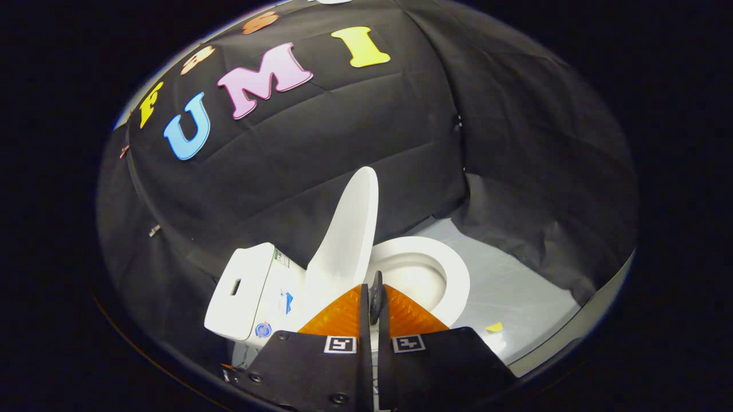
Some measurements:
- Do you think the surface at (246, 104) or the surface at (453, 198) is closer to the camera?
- The surface at (246, 104).
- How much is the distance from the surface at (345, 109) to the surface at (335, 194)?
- 46.0 cm.
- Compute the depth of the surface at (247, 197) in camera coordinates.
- 75.3 cm.
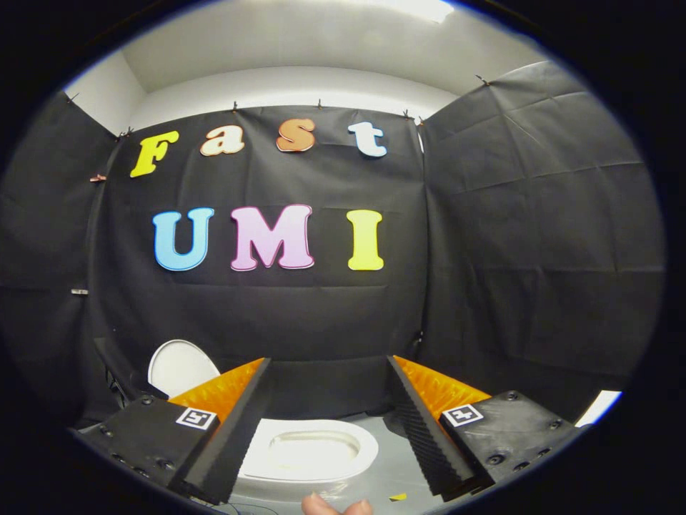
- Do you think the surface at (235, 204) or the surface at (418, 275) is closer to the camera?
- The surface at (235, 204).
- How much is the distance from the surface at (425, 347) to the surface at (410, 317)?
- 21.8 cm.
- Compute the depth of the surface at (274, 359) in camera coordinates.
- 94.6 cm.
